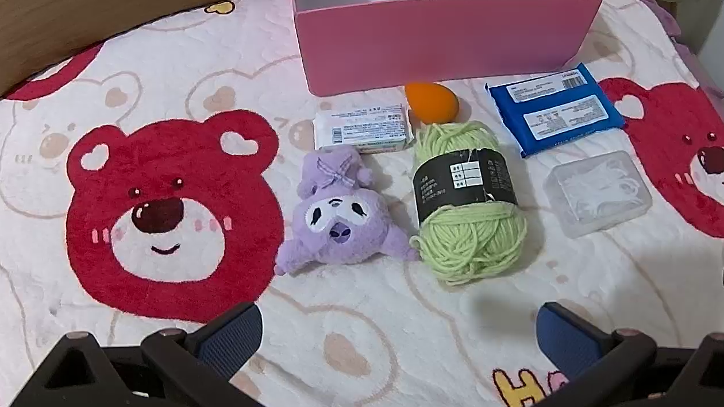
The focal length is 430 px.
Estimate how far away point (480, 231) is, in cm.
28.0
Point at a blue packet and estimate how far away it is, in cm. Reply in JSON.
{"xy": [561, 117], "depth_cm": 38.5}
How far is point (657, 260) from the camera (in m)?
0.332
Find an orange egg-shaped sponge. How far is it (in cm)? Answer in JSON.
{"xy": [432, 102], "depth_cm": 37.0}
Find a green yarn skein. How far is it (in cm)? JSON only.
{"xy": [467, 202], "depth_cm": 28.7}
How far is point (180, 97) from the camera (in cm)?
39.9
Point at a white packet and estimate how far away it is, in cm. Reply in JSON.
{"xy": [364, 129], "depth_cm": 37.0}
